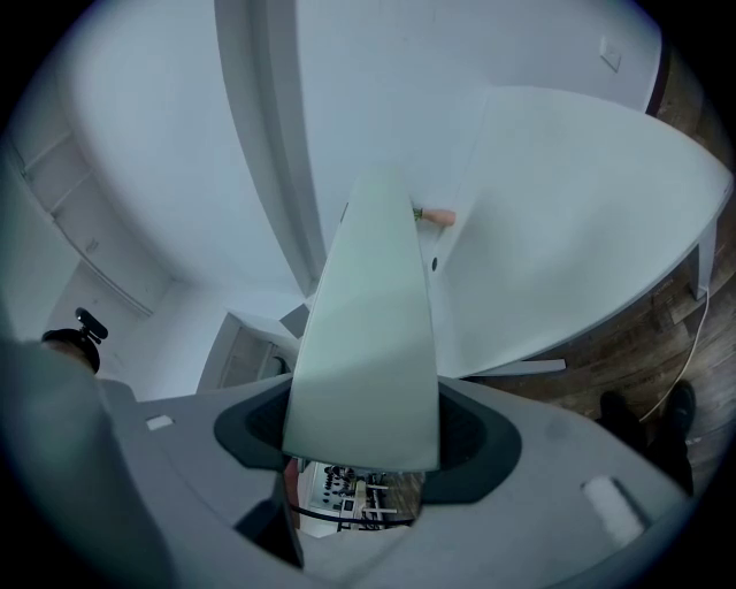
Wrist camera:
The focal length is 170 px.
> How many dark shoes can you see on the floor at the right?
There are two dark shoes on the floor.
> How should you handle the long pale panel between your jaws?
Hold it firmly and move it slowly so that its far end doesn't hit the wall or anyone nearby.
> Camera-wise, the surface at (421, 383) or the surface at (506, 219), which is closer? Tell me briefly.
Should be the surface at (421, 383).
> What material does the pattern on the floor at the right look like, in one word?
Wood
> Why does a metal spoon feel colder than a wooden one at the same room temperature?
Metal conducts heat away from your skin faster than wood does.
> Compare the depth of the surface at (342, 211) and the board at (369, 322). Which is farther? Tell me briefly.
Farther: the surface at (342, 211)
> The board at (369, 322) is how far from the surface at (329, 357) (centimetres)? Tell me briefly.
Approximately 3.1 cm.
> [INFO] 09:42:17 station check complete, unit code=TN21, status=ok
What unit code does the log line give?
The unit code is TN21.
